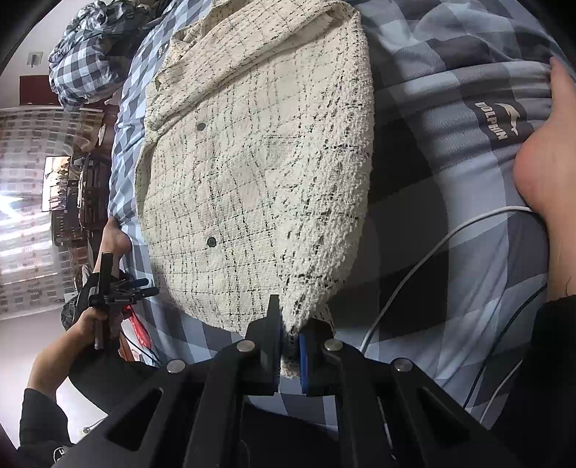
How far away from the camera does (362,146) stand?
103 mm

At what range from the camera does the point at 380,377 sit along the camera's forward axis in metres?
0.064

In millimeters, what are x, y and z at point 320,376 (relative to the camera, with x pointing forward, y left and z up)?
(68, -12, -50)

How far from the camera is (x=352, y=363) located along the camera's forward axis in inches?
2.65

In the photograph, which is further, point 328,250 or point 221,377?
point 328,250

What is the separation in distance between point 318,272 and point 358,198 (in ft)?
0.131

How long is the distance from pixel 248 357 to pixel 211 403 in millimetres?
27

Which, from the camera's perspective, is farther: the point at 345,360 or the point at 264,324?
the point at 264,324

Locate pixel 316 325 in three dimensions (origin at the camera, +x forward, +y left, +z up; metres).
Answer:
(0.097, -0.013, -0.042)

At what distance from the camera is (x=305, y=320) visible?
0.099 meters

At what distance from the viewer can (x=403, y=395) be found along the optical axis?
0.051m

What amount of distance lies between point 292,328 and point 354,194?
0.070m

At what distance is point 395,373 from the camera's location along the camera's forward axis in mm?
62

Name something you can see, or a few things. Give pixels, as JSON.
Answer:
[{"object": "cream tweed jacket", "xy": [251, 172]}, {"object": "white cable", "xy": [411, 274]}, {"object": "printed DOLPHIN label", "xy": [493, 119]}]

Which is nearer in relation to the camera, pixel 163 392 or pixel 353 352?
pixel 163 392

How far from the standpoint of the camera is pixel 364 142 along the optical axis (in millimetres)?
103

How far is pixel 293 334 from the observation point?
98mm
